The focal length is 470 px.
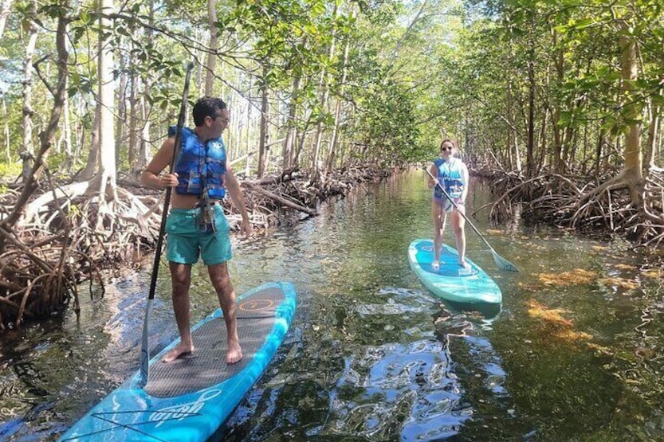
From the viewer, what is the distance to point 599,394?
3.21 meters

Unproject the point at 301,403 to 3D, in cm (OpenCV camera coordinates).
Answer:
(-20, 123, 315)

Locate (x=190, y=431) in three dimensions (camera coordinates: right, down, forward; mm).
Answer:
(-750, 1120, 2485)

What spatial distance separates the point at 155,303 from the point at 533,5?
4838 millimetres

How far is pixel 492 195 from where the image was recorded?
20386 millimetres

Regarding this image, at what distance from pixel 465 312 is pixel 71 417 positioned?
3602mm

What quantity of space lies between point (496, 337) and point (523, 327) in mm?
422

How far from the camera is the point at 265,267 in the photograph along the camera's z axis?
24.0 ft

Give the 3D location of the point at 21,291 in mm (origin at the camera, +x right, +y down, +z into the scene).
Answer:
(-2897, 656, 4369)

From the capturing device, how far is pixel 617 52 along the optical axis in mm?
8399

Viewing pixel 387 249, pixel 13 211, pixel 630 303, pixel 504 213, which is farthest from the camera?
pixel 504 213

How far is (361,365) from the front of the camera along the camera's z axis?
3724mm

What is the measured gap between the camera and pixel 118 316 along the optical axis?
16.0 ft

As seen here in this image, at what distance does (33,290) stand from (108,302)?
0.87 m

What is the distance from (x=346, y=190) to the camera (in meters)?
22.4

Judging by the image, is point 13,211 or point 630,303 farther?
point 630,303

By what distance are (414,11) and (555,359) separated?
23.7 m

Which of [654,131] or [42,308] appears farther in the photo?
[654,131]

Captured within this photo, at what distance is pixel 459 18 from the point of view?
24.4m

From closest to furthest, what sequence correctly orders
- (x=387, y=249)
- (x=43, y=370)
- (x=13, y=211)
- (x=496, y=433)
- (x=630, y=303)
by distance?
(x=496, y=433), (x=43, y=370), (x=13, y=211), (x=630, y=303), (x=387, y=249)

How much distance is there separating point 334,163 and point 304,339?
2407cm

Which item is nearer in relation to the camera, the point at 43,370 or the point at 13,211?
the point at 43,370

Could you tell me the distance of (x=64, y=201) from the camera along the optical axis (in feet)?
24.4
